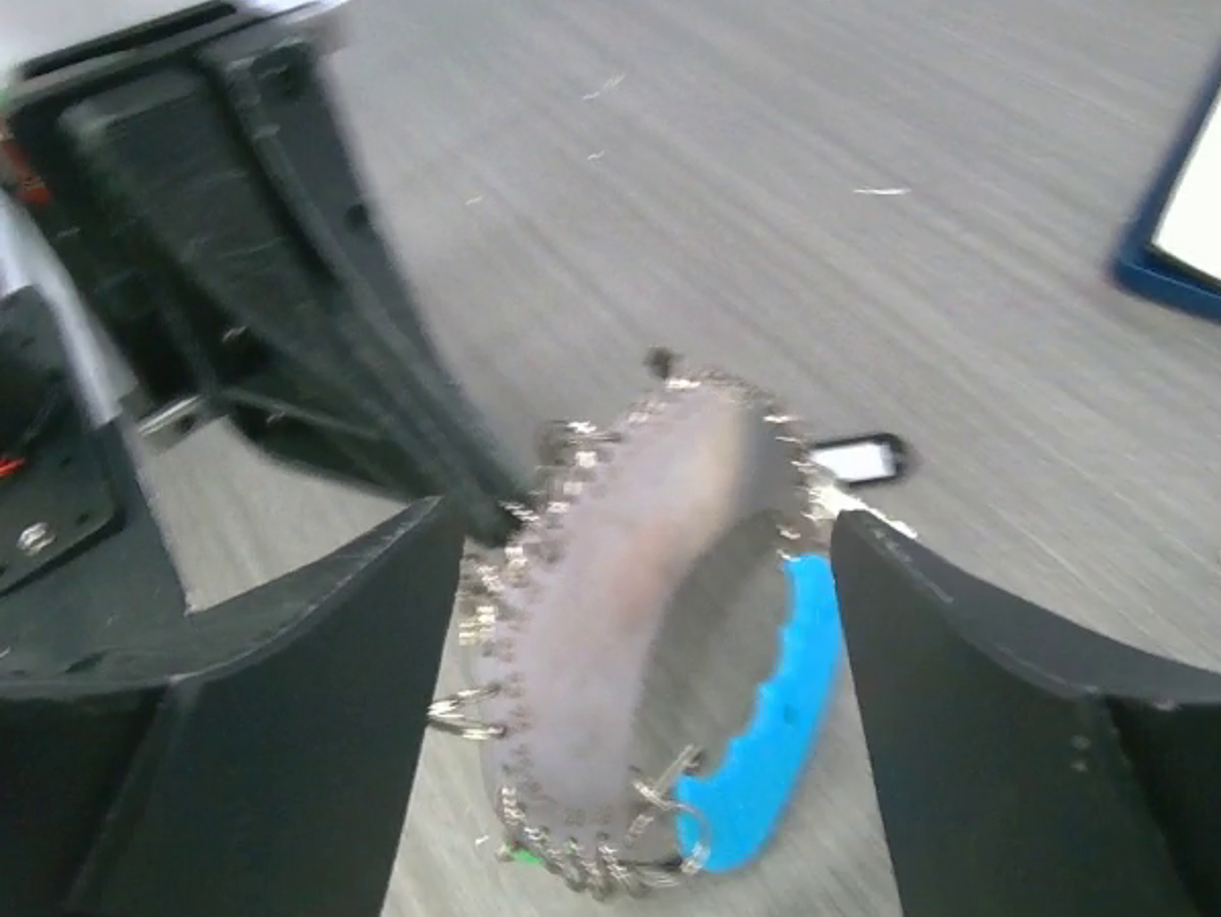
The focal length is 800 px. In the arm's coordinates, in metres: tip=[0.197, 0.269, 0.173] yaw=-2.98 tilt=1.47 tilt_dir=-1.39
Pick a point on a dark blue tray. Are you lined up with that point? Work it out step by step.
Dark blue tray: pixel (1146, 270)
Going straight down, the gripper lands at: (727, 734)
Error right in the image ~ 0.183 m
Error up in the image ~ 0.172 m
Image right, in the arm's axes = (cos(yaw), sin(yaw)) = (cos(-2.98), sin(-2.98)) = (-0.987, -0.161)
Image up, in the arm's axes = (-sin(yaw), cos(yaw)) = (0.161, -0.987)
Move = error right * image right + error up * image up = 0.183 * (-0.987, -0.161) + 0.172 * (0.161, -0.987) = (-0.153, -0.199) m
Goal = tip + move = (0.197, 0.269) + (-0.153, -0.199) = (0.044, 0.070) m
Length of the move = sqrt((-0.153)**2 + (-0.199)**2) = 0.251 m
Lined up (within 0.02 m)? 0.251 >= 0.02, so no
